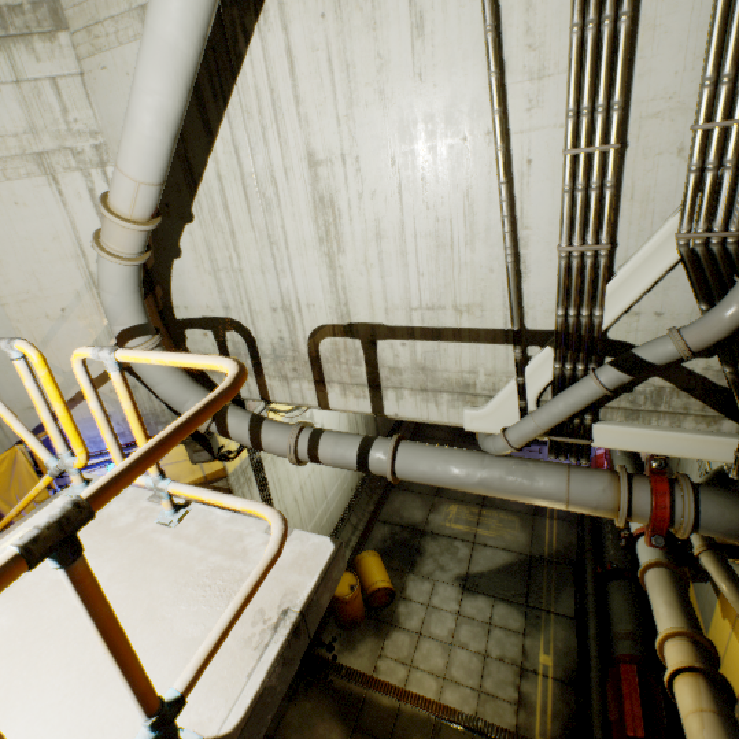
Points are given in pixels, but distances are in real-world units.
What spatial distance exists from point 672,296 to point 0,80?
8.06 m

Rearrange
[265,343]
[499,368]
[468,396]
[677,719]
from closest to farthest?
[499,368], [468,396], [265,343], [677,719]

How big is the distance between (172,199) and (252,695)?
5674mm

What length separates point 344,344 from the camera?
5781mm

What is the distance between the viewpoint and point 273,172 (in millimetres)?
4988

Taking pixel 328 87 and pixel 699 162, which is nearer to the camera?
pixel 699 162

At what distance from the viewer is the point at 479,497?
14.5 metres

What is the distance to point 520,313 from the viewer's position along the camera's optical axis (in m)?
4.75

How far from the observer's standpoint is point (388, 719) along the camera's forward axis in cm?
942

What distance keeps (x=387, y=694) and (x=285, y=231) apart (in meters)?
9.82

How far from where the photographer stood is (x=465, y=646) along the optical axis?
10528 mm

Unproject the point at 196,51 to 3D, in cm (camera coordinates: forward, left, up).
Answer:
(362, 152, 279)

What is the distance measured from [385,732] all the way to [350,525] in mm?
5245

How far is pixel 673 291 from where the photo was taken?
13.6ft

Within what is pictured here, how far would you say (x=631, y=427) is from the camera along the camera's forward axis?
190 inches

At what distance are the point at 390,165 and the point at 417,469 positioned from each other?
11.7 feet

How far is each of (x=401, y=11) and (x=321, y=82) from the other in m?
0.98

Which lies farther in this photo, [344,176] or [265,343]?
[265,343]

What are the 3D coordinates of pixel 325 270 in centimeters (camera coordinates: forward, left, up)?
(536, 56, 124)

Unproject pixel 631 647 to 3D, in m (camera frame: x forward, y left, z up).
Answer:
(9.43, -5.23, -5.55)

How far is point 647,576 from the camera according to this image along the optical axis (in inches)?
281

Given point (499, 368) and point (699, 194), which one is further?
point (499, 368)

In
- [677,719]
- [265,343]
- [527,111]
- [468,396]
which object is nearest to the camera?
[527,111]
